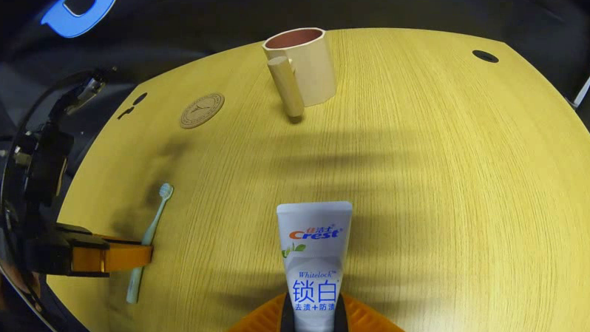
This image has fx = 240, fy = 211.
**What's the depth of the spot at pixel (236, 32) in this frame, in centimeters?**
The spot at pixel (236, 32) sits about 50.1 centimeters away.

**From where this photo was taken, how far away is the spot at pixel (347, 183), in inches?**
9.0 inches or so.

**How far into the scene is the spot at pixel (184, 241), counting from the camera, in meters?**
The spot at pixel (184, 241) sits about 0.241 meters away.

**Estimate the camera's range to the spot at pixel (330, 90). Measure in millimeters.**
Somewhere near 305 millimeters.

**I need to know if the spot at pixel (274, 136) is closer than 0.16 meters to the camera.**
no

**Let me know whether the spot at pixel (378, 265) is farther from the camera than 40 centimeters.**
no

